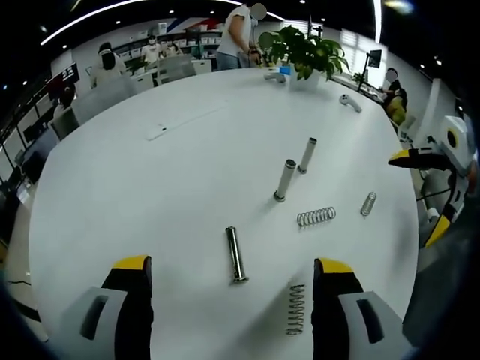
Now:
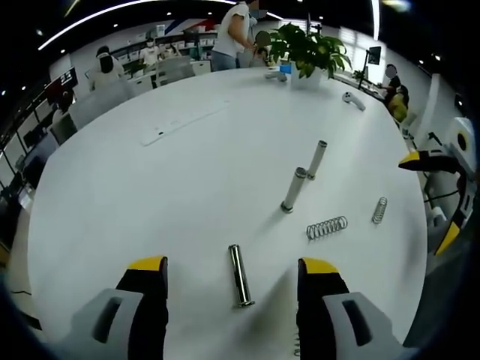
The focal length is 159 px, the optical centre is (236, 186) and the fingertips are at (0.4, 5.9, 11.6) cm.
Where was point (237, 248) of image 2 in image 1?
[234, 230]
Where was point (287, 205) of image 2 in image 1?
[280, 195]
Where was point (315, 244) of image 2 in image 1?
[305, 232]
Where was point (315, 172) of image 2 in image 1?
[306, 167]
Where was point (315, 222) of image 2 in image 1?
[305, 211]
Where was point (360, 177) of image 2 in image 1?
[351, 173]
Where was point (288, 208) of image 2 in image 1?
[280, 197]
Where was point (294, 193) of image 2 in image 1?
[285, 183]
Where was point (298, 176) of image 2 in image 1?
[288, 167]
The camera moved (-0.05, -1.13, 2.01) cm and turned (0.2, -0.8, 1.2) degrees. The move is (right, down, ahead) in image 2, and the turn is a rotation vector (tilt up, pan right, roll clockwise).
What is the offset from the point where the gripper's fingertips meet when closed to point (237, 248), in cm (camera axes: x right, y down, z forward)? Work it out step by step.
Match in image 1: (234, 230)
Lens distortion: too large to triangulate
Depth ≈ 13.8 cm
Right of the camera ≈ 0.1 cm
Down from the camera ≈ 5.7 cm
Offset = (right, down, depth) - fingertips = (0.1, 5.7, 13.8) - (0.4, 5.9, 11.6) = (-0.3, -0.2, 2.2) cm
Between the fingers? no
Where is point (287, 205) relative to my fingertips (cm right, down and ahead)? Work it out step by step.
Match in image 1: (280, 195)
Lens distortion: too large to triangulate
Depth ≈ 16.8 cm
Right of the camera ≈ 5.7 cm
Down from the camera ≈ 2.1 cm
Offset = (right, down, depth) - fingertips = (5.7, 2.1, 16.8) - (0.4, 5.9, 11.6) = (5.3, -3.8, 5.2) cm
Between the fingers? no
